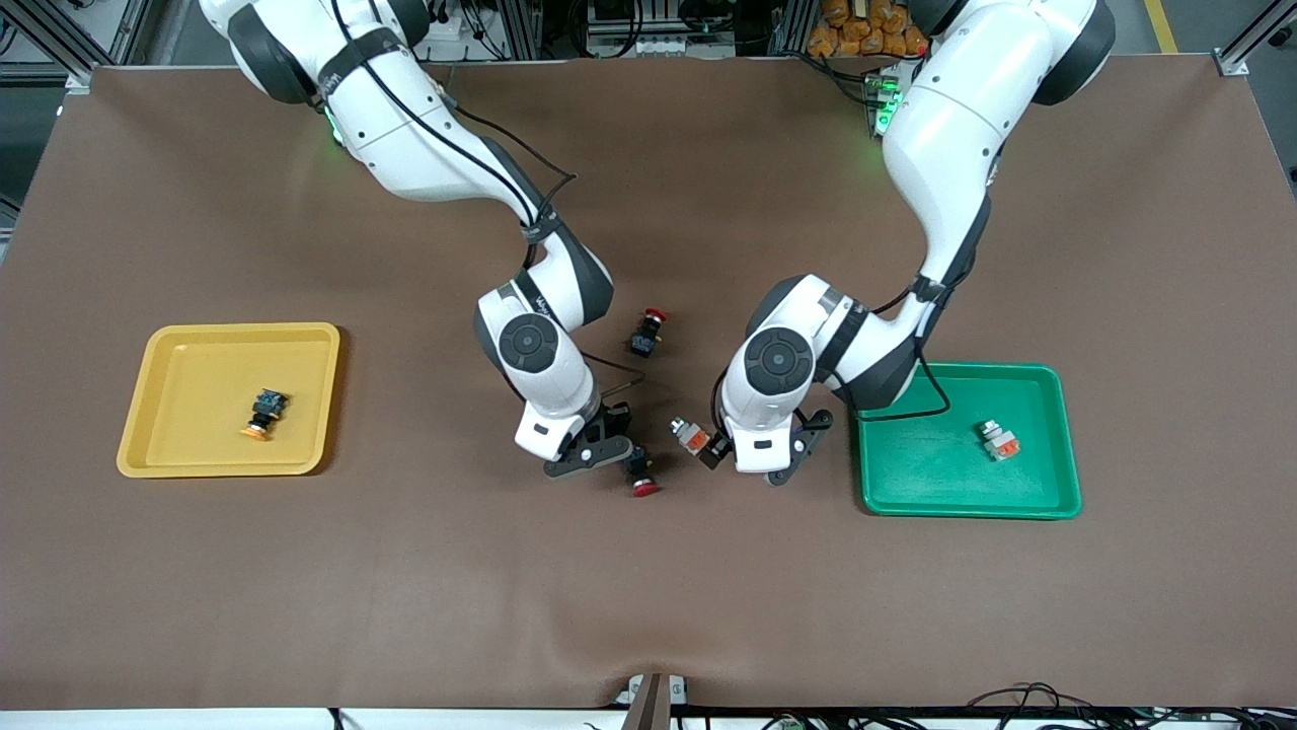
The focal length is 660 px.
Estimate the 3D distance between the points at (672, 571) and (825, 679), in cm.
26.6
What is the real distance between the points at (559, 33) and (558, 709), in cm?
220.6
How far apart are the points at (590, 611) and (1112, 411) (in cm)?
90.8
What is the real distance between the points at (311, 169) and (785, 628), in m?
1.181
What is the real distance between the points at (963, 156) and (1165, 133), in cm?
98.2
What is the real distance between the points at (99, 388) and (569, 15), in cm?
190.4
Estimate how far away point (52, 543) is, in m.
1.039
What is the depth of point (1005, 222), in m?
1.222
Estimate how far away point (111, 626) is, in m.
0.996
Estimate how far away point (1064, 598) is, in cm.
98.8
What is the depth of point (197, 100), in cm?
134.5
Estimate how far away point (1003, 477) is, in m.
1.055
